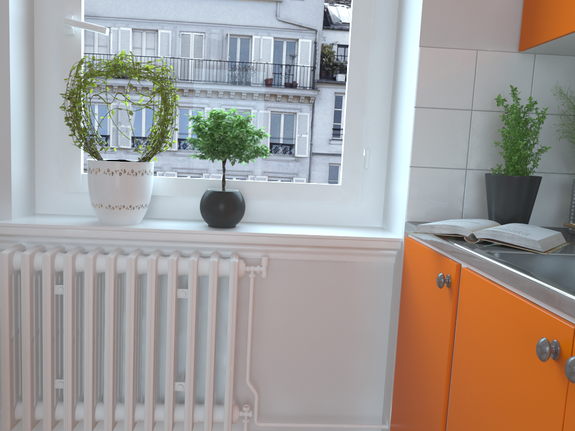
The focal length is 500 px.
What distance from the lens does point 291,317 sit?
1.72 m

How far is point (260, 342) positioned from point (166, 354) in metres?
0.33

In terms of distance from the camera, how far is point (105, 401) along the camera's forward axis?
1.58 metres

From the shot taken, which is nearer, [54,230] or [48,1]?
[54,230]

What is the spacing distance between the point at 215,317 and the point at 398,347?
603mm

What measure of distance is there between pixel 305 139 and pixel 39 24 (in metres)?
1.02

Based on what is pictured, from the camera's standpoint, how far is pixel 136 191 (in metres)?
1.61

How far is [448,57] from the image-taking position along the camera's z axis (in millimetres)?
1554

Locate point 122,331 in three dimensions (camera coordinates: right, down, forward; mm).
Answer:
(-507, 411, 1676)

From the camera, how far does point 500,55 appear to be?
156cm

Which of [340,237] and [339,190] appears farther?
[339,190]

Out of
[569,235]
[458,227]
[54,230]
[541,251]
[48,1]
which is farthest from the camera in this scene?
[48,1]

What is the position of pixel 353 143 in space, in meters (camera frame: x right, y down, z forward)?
(0.30, -0.24, 1.82)

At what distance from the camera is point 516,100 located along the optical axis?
1413mm

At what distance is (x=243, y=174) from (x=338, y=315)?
60 cm

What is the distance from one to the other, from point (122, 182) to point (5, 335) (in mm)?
591

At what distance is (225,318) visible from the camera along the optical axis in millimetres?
1706

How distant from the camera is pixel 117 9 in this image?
1731 mm

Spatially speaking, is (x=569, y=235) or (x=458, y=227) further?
(x=569, y=235)

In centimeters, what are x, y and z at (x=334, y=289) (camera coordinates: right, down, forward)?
(21, 27, 171)

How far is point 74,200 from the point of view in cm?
181

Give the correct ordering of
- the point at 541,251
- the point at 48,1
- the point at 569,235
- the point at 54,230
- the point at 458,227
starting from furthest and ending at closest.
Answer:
1. the point at 48,1
2. the point at 54,230
3. the point at 569,235
4. the point at 458,227
5. the point at 541,251

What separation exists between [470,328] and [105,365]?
1.09 meters
